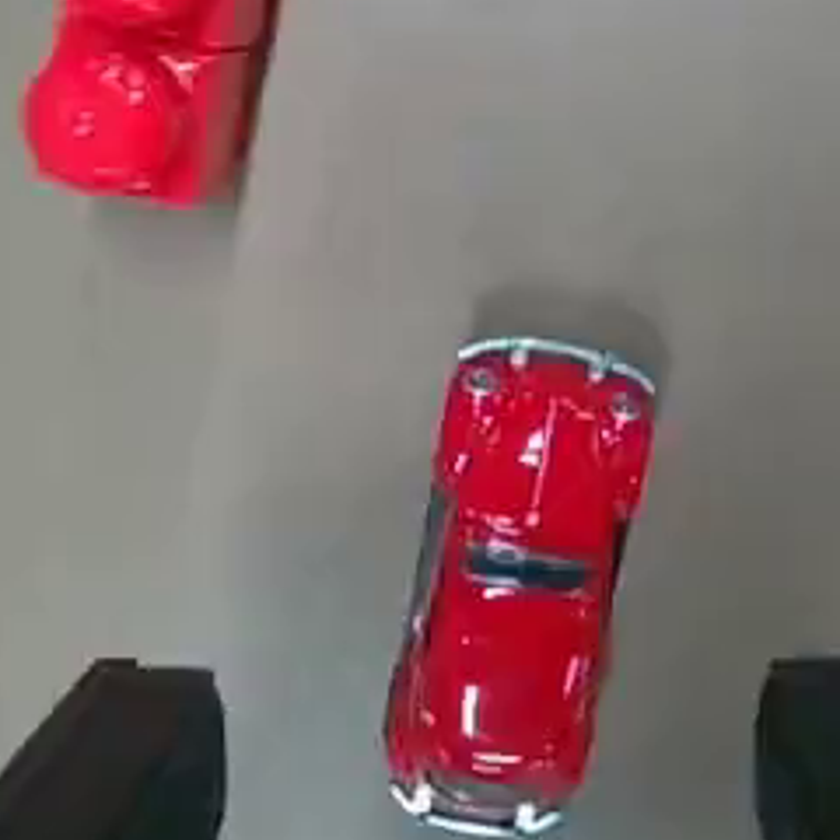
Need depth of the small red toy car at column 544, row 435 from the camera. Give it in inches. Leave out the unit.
10.9
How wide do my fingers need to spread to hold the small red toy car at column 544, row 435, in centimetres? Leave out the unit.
4.2
